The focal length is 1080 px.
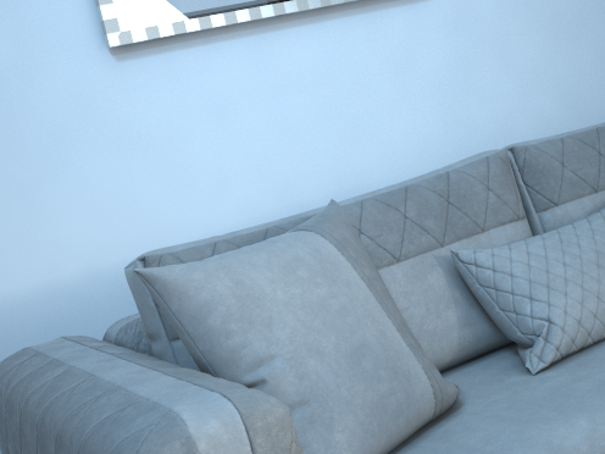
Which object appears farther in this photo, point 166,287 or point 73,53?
point 73,53

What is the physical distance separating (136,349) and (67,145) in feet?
2.09

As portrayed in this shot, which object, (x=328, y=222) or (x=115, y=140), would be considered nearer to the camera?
(x=328, y=222)

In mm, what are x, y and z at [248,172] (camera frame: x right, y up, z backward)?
(-143, 145, -2901)

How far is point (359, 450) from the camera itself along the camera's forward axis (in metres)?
1.86

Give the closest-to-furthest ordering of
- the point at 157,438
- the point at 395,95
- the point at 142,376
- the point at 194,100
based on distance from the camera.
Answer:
the point at 157,438 → the point at 142,376 → the point at 194,100 → the point at 395,95

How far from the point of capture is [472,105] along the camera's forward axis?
126 inches

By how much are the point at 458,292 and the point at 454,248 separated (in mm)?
99

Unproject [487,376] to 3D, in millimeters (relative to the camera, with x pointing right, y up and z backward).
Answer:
(382, -308, -2242)

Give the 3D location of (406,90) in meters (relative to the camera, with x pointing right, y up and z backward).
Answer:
(0.30, 0.39, -3.11)

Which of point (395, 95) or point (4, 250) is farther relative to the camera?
point (395, 95)

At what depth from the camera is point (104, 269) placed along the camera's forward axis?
2738 mm

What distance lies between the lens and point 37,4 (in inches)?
105

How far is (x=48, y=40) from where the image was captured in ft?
8.78

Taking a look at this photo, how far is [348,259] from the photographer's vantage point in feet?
6.78

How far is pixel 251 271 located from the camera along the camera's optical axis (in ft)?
6.34

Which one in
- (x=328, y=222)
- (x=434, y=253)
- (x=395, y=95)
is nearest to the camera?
(x=328, y=222)

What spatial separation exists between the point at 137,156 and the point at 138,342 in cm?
62

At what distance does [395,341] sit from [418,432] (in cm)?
18

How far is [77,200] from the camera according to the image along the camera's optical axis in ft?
8.89

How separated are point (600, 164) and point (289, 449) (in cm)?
139

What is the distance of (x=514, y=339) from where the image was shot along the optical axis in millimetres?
2275

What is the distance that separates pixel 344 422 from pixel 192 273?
362mm
